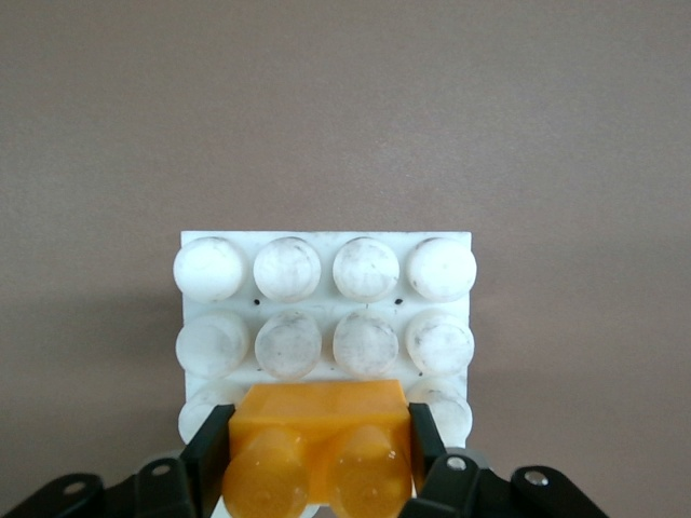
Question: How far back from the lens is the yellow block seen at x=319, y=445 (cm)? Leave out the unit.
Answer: 14.0

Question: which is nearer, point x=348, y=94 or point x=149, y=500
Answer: point x=149, y=500

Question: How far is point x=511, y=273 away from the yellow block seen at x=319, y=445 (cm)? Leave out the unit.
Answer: 11.4

